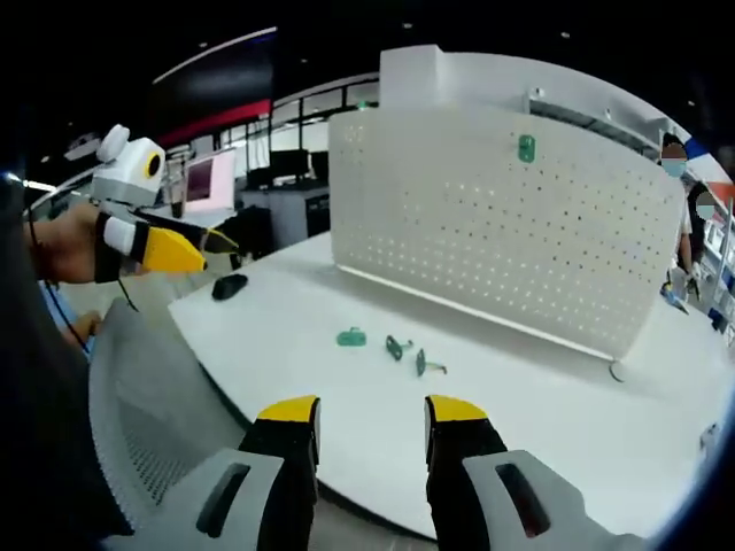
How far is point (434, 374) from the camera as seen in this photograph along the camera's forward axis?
1.040ft

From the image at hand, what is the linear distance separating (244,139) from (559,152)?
20.927ft

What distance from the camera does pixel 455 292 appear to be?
0.450m

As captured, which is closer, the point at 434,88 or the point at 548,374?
the point at 548,374

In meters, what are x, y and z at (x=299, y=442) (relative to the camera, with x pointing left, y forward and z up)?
(0.024, 0.065, -0.052)

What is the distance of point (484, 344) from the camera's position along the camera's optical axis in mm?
366

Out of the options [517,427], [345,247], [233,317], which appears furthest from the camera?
[345,247]

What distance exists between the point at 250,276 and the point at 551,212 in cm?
66.0

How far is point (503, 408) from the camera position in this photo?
10.08 inches

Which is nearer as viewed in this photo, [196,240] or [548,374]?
[196,240]

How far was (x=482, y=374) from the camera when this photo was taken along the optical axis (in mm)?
312

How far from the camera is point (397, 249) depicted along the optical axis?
0.485 m

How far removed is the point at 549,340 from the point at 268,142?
5.764 m

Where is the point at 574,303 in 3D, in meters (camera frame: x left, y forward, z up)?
(-0.352, 0.314, -0.033)

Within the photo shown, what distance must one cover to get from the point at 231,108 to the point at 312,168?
3.263 metres

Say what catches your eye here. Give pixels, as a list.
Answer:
- grey mesh chair (162, 402)

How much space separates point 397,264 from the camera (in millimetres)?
502

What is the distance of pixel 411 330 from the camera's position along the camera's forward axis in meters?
0.405
